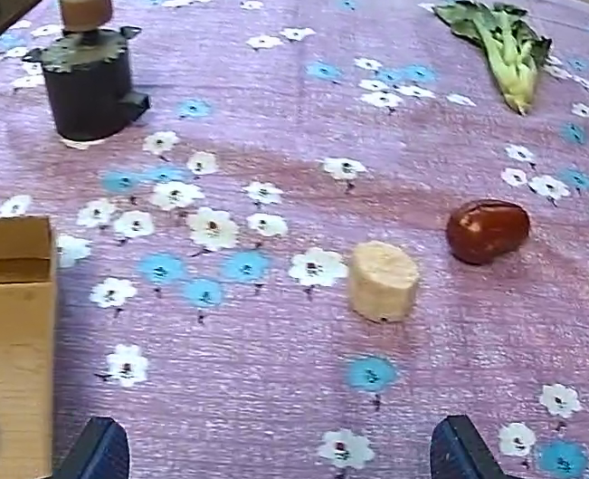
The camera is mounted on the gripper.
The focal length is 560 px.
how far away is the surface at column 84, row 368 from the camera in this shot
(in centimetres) 22.5 centimetres.
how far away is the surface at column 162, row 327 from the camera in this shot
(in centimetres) 24.3 centimetres.
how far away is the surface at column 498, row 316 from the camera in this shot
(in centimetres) 25.6 centimetres.
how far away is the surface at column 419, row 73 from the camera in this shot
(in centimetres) 42.0 centimetres.
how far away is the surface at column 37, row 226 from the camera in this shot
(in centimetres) 23.1 centimetres.
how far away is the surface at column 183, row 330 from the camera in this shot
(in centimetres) 24.3 centimetres.
